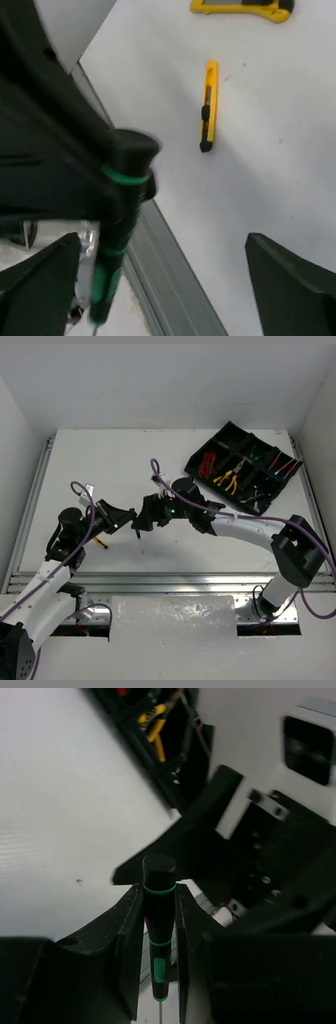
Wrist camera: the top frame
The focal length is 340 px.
[INFO] distance from fingertips to the screwdriver at (111, 229): 1 inch
[INFO] lateral correction for the grey metal rail at (179, 306): right
